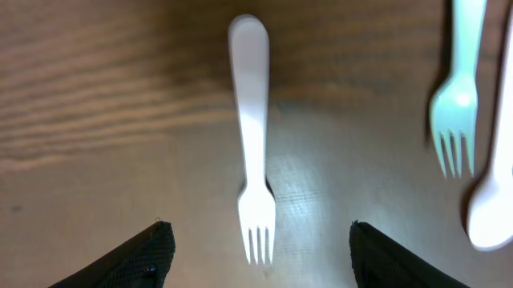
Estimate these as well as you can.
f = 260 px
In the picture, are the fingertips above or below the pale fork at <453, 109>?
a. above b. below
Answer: b. below
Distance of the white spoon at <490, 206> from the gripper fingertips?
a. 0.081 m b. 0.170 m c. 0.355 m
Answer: b. 0.170 m
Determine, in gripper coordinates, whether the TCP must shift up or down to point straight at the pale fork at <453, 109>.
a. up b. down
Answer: a. up
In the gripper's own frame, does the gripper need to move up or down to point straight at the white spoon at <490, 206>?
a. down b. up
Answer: a. down
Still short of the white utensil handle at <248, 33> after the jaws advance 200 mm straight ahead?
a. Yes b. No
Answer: b. No
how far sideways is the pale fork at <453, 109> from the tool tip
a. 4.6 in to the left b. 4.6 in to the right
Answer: b. 4.6 in to the right
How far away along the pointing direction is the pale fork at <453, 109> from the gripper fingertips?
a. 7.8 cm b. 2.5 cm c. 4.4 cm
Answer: a. 7.8 cm
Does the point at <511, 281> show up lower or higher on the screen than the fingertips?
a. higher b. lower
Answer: b. lower
